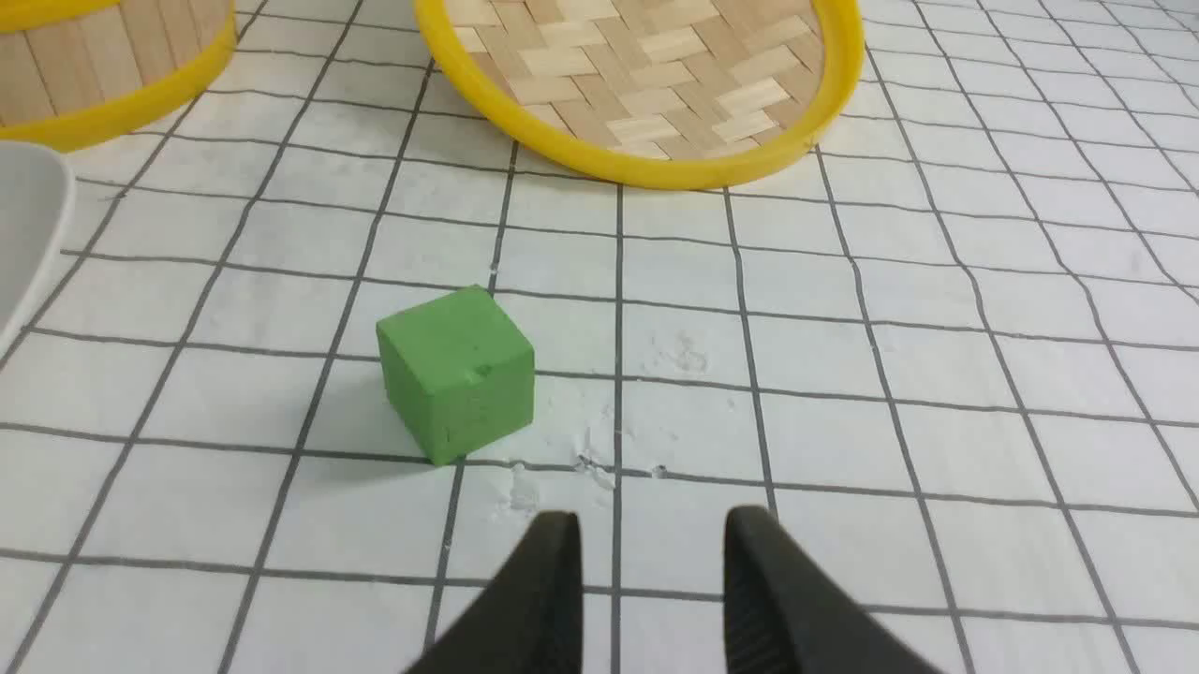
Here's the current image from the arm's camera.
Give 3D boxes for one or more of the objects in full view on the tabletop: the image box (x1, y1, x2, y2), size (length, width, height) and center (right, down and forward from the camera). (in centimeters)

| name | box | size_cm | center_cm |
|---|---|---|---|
| green cube | [377, 286, 534, 465] | [3.6, 3.3, 3.7] | [-4.3, 1.5, 25.6] |

